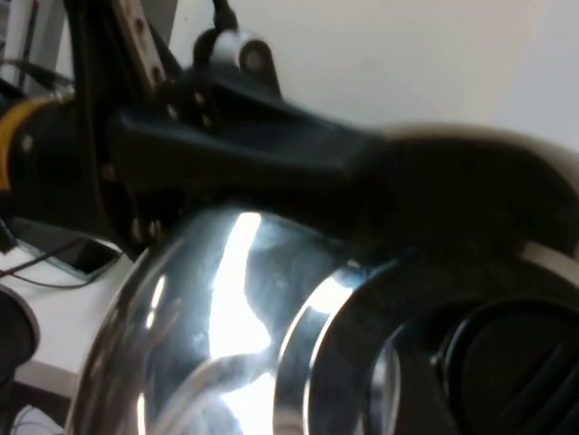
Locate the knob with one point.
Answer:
[521, 369]

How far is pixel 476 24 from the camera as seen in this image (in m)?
0.56

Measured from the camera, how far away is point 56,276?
684mm

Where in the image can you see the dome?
(217,321)

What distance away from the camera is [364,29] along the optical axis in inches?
23.37

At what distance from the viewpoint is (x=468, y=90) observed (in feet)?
1.91

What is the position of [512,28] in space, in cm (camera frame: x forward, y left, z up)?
(55.3, -20.4, 17.3)

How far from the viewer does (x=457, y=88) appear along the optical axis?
1.918 ft

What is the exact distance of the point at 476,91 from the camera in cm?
58.0

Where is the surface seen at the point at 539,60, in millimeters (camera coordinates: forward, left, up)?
(556, -230, 145)

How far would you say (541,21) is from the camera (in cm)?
54.5

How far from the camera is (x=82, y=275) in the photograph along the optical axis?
689 mm
